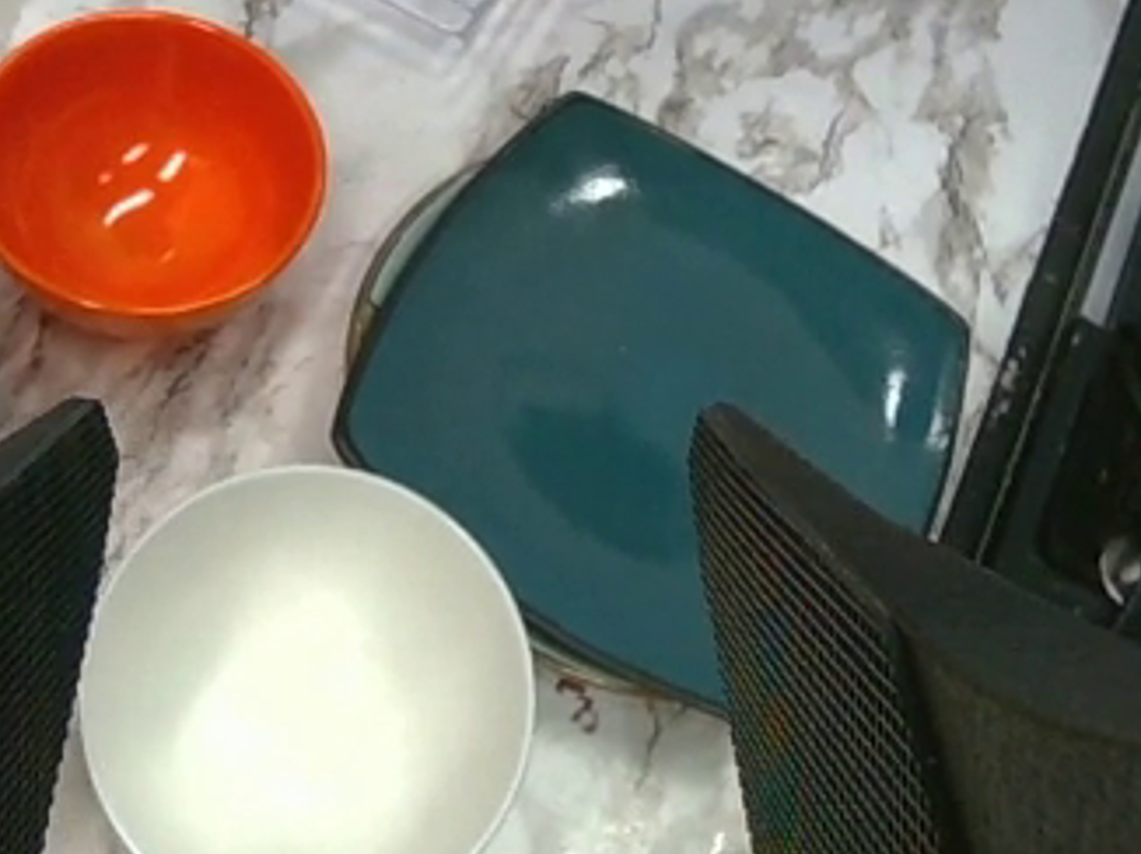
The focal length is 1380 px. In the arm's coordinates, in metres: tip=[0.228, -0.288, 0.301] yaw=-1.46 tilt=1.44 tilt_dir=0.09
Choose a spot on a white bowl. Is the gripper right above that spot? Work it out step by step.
White bowl: at (302, 701)
Spot straight below the gripper: (251, 844)
Gap right in the image ≈ 0.013 m
Gap up in the image ≈ 0.041 m
Image right, in the arm's axes = (cos(yaw), sin(yaw)) = (cos(-1.46), sin(-1.46)) = (0.111, -0.994)
Image up, in the arm's axes = (-sin(yaw), cos(yaw)) = (0.994, 0.111)
Move = gap right · image right + gap up · image up = 0.013 · (0.111, -0.994) + 0.041 · (0.994, 0.111) = (0.042, -0.008) m
Target = tip + move = (0.228, -0.288) + (0.042, -0.008) = (0.270, -0.296) m
Length of the move = √(0.042² + (-0.008)²) = 0.043 m
Lined up (within 0.02 m)? 0.043 ≥ 0.02, so no
